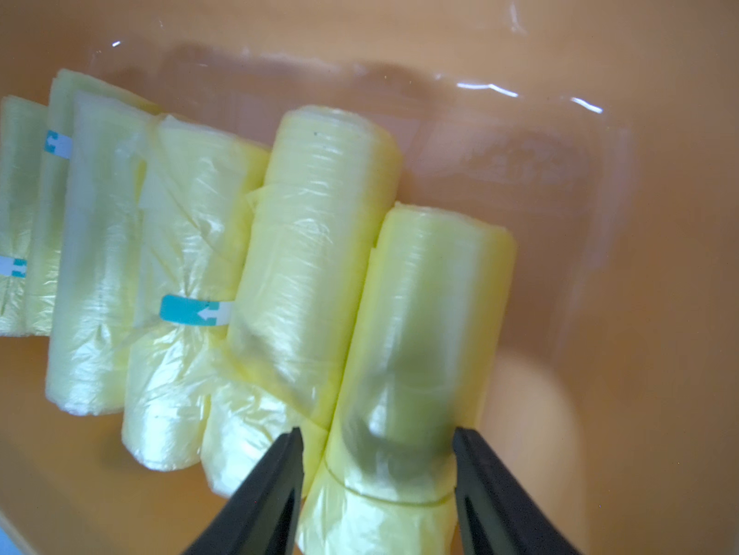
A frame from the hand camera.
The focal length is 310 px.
<question>Is the pale green roll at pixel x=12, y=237 more than 50 cm distant from the gripper fingertips along a straight line? (yes/no)</question>
<answer>No.</answer>
<question>In the camera view, which horizontal direction from the gripper is the sticker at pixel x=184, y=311 in?</question>
<answer>Left.</answer>
<question>If the robot picked up the pale green roll and carried it to the sticker, would that object end up farther from the camera or closer to it than where it started?</question>
<answer>Closer.</answer>
